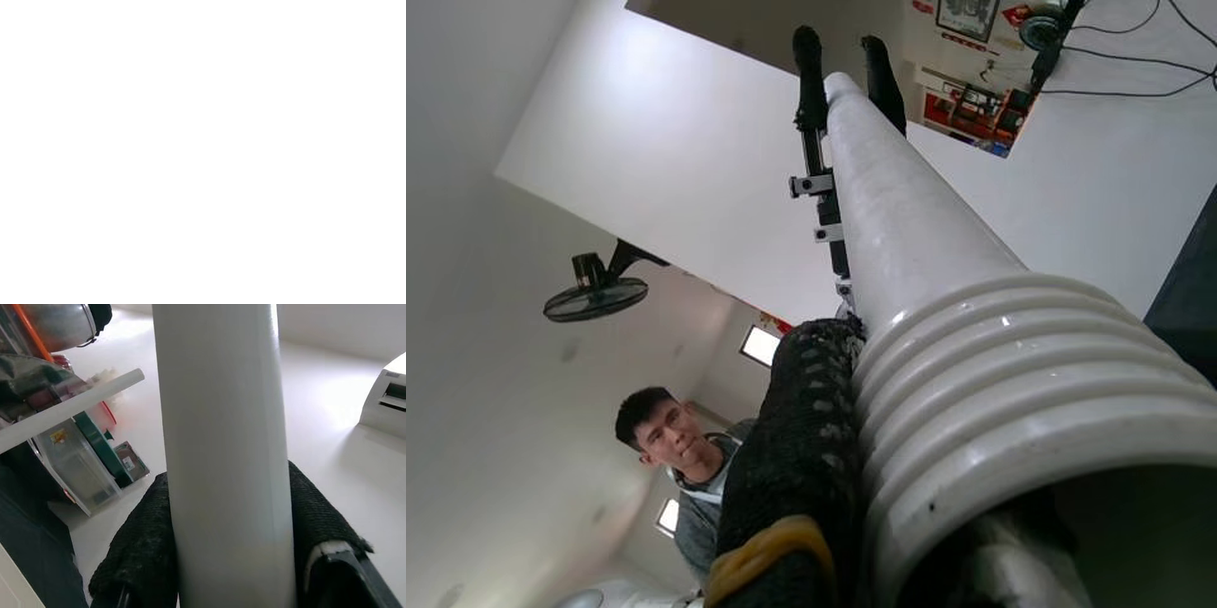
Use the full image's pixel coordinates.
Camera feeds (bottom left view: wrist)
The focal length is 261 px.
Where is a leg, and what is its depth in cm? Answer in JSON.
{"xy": [222, 443], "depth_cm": 5.9}
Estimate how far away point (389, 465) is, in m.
0.829
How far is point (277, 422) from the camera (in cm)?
6.2
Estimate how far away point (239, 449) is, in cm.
5.9
